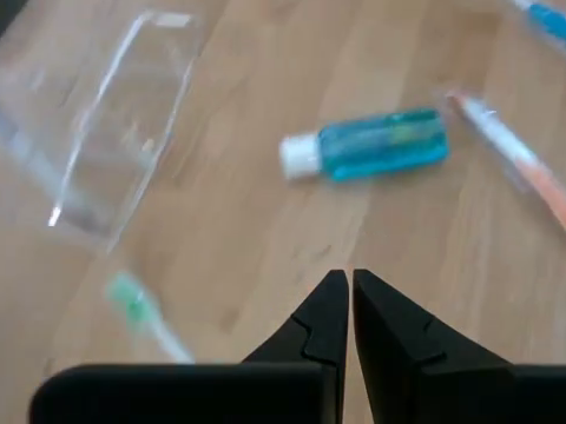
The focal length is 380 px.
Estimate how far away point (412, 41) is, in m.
0.250
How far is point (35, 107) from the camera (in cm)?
25.4
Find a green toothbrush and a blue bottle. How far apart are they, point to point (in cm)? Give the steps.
Green toothbrush: at (133, 299), depth: about 20.0 cm
Blue bottle: at (384, 143), depth: about 20.5 cm
Offset in the image plane: about 15.7 cm
Depth offset = 20.5 - 20.0 = 0.5 cm
Distance = sqrt(offset in the image plane^2 + depth offset^2) = sqrt(15.7^2 + 0.5^2) = 15.7 cm
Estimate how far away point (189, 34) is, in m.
0.267
